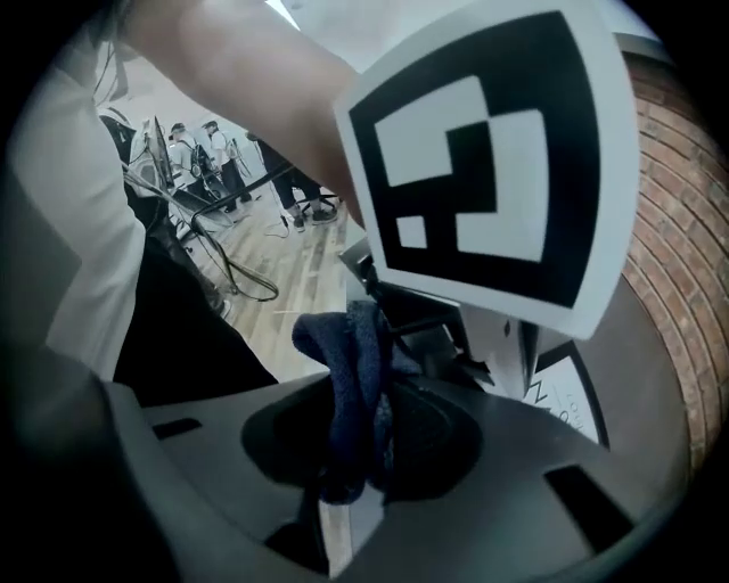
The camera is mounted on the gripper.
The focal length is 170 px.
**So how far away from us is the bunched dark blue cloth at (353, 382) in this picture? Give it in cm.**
About 6.2 cm

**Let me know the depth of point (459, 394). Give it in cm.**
About 4.8 cm

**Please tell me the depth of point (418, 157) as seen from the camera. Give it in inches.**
About 1.6 in

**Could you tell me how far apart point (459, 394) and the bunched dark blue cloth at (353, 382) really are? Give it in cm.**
About 3.9 cm

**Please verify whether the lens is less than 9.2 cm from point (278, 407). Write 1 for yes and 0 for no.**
1

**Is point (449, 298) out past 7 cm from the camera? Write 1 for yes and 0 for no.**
0

